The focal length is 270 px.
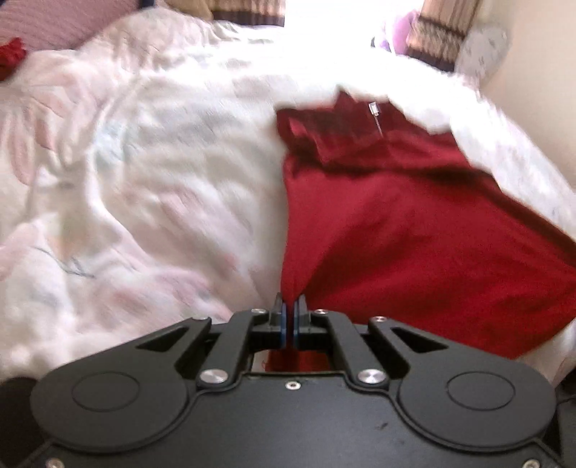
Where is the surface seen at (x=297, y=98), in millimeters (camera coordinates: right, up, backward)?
(5, 300, -536)

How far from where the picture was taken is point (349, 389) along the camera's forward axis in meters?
0.056

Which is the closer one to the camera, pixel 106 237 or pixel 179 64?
pixel 106 237

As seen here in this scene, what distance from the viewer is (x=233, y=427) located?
0.142ft

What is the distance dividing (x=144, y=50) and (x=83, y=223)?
74.5 cm

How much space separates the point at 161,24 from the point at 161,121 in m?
0.726

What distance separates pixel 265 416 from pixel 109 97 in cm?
66.9

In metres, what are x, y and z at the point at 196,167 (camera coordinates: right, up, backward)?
(-0.137, 0.093, -0.348)

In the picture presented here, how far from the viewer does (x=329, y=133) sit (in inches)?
17.29

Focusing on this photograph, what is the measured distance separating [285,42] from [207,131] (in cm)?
82.5

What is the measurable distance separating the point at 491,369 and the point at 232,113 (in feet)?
1.674

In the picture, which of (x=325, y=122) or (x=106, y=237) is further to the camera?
(x=325, y=122)

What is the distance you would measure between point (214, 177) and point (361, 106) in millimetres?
366

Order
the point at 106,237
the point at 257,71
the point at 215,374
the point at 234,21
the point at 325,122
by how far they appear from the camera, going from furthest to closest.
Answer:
the point at 234,21
the point at 257,71
the point at 325,122
the point at 106,237
the point at 215,374

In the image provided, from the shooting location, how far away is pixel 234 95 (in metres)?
0.505

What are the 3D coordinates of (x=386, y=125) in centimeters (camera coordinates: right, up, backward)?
(18.4, 22.0, -48.6)

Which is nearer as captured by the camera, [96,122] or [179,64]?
[96,122]

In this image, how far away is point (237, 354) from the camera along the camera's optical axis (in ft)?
0.230

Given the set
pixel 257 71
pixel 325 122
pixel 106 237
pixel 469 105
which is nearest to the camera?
pixel 106 237

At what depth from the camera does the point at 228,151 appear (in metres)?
0.380

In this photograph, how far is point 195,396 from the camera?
0.052 m

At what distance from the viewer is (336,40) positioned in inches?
45.90

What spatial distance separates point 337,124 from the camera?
0.464 metres
